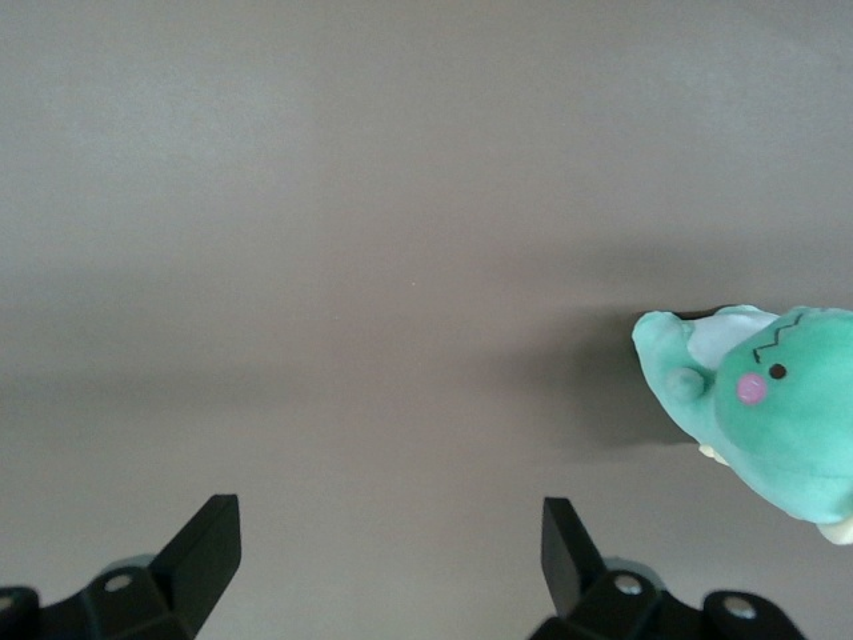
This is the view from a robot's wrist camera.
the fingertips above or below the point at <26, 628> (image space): Above.
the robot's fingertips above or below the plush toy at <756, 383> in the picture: Below.
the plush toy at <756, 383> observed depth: 286 millimetres.
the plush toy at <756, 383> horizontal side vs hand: Right.
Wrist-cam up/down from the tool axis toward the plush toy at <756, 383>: Up.
